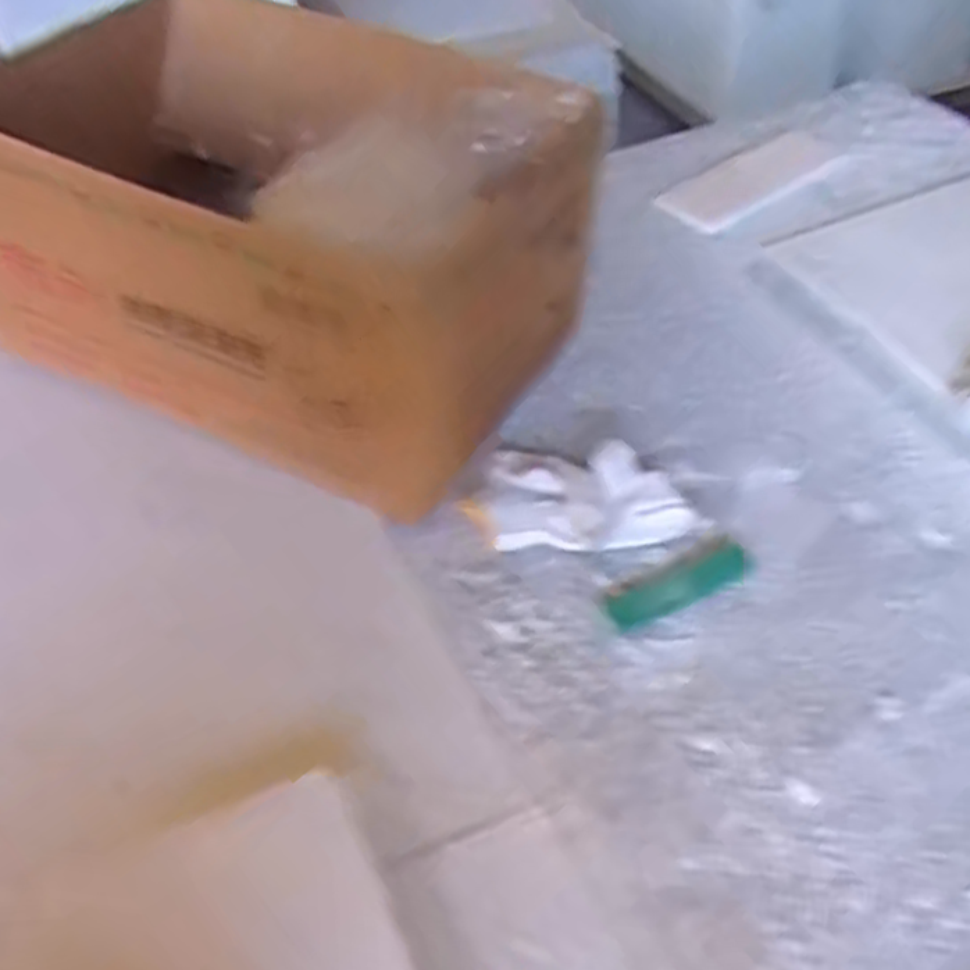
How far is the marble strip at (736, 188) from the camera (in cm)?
109.3
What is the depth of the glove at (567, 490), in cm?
74.1
